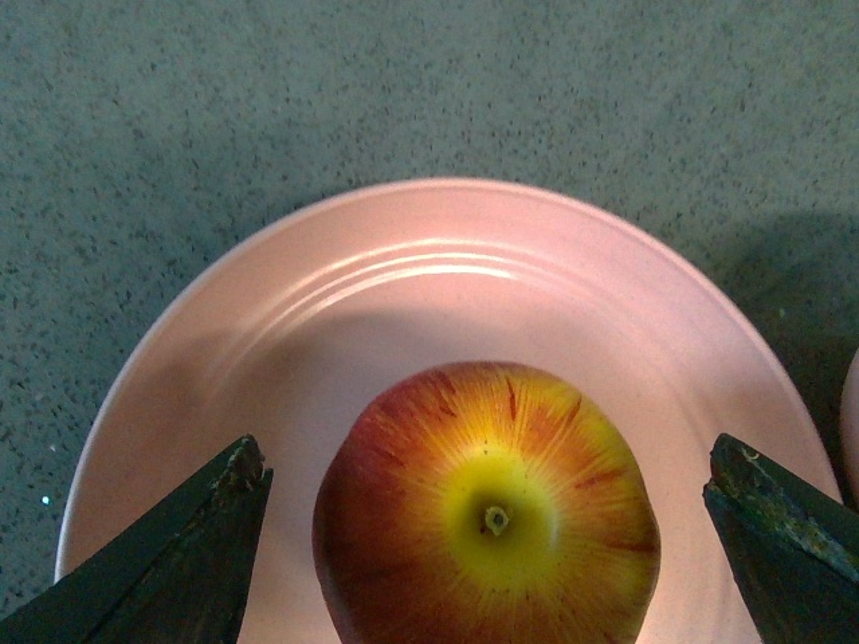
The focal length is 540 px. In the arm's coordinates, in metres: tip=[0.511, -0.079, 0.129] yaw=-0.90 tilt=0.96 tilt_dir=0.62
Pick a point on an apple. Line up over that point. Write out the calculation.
Apple: at (485, 513)
Going straight down, the gripper lands at: (476, 442)
Offset right in the image ≈ 0.001 m
Offset up in the image ≈ -0.012 m
Image right, in the arm's axes = (cos(yaw), sin(yaw)) = (cos(-0.90), sin(-0.90)) = (0.622, -0.783)
Image up, in the arm's axes = (-sin(yaw), cos(yaw)) = (0.783, 0.622)
Move = offset right × image right + offset up × image up = 0.001 × (0.622, -0.783) + (-0.012) × (0.783, 0.622) = (-0.009, -0.008) m
Goal = tip + move = (0.511, -0.079) + (-0.009, -0.008) = (0.502, -0.087) m
Distance to move = √((-0.009)² + (-0.008)²) = 0.012 m
Already lined up (within 0.02 m)? 0.012 < 0.02, so yes
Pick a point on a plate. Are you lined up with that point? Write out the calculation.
Plate: at (377, 285)
Going straight down, the gripper lands at: (476, 442)
Offset right in the image ≈ -0.021 m
Offset up in the image ≈ 0.063 m
Image right, in the arm's axes = (cos(yaw), sin(yaw)) = (cos(-0.90), sin(-0.90)) = (0.622, -0.783)
Image up, in the arm's axes = (-sin(yaw), cos(yaw)) = (0.783, 0.622)
Move = offset right × image right + offset up × image up = -0.021 × (0.622, -0.783) + 0.063 × (0.783, 0.622) = (0.036, 0.056) m
Goal = tip + move = (0.511, -0.079) + (0.036, 0.056) = (0.547, -0.023) m
Distance to move = √(0.036² + 0.056²) = 0.067 m
Lined up (within 0.02 m)? 0.067 ≥ 0.02, so no
